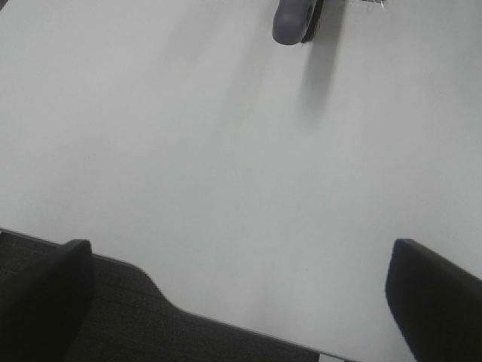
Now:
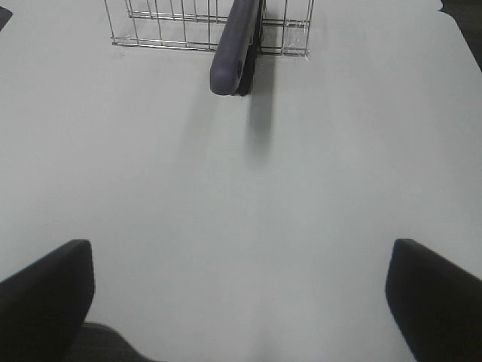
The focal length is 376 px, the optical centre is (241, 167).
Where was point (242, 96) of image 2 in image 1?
[303, 44]
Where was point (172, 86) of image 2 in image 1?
[228, 21]
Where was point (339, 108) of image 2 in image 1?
[410, 70]
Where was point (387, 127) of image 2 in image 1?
[462, 99]
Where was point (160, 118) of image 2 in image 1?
[210, 57]
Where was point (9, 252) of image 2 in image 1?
[50, 179]
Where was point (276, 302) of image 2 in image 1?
[308, 272]
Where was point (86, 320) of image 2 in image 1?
[119, 258]
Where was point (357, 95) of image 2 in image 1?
[434, 57]
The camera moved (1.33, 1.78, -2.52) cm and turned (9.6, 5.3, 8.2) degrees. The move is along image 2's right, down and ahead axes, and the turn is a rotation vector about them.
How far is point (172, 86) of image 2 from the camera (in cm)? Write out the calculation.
Match in image 1: (228, 21)
Lens distortion: small
Corrected for the turn = (228, 21) rotated by (-9.6, -5.3, -8.2) degrees = (179, 94)
Disparity in y = 94 - 86 = 8 px, too small to triangulate
Estimated depth ≈ 51.9 cm
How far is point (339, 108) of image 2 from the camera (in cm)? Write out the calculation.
Match in image 1: (410, 70)
Lens distortion: small
Corrected for the turn = (410, 70) rotated by (-9.6, -5.3, -8.2) degrees = (355, 118)
Disparity in x = 355 - 339 = 16 px
Pixels from centre = 355 - 241 = 114 px
Depth = (focal length × move right - pixels from centre × move ahead) / disparity = (376 × 1.33 - 114 × (-2.52)) / 16 = (500.08 - (-287.28)) / 16 = 787.36 / 16 = 49.2 cm
